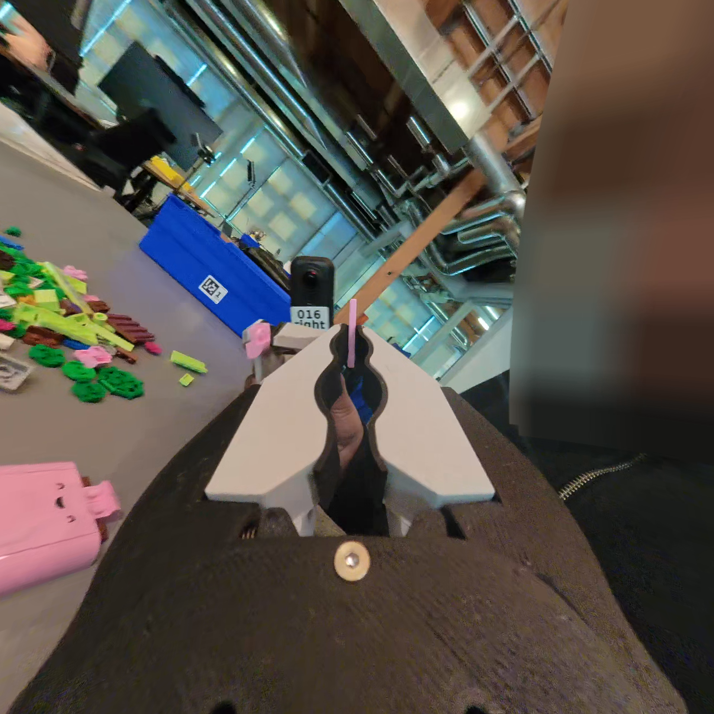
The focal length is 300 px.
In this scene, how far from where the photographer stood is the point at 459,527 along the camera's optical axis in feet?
0.19

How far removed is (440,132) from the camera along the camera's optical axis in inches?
99.28

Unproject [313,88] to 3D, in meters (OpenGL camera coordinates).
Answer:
(-0.569, 3.501, -3.903)

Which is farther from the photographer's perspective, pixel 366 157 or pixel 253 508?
pixel 366 157

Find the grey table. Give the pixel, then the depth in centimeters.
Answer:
(116, 425), 18.0 centimeters

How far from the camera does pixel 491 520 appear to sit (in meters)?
0.06

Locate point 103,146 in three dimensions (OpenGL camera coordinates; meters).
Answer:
(-1.444, 1.202, -1.710)

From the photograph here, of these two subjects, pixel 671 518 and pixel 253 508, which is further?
pixel 671 518

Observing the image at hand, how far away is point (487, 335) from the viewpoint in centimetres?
312.7

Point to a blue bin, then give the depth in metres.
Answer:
[208,266], 0.495 metres

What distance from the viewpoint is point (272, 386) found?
9.5 centimetres

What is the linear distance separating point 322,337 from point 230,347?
0.37 meters

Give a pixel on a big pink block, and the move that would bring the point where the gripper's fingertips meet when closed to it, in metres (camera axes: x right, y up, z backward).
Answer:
[38,517], offset (-0.116, -0.073, 0.044)

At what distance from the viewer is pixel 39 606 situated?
0.326 feet

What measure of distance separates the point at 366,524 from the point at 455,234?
13.223ft

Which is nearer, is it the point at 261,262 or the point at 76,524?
the point at 76,524

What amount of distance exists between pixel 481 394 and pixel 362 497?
0.587 ft

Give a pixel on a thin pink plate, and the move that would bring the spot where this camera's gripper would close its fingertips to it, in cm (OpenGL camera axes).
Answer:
(352,320), offset (-0.2, 0.2, 1.7)

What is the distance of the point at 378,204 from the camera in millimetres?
4938

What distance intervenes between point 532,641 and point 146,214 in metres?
4.81

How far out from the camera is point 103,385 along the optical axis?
0.637 feet
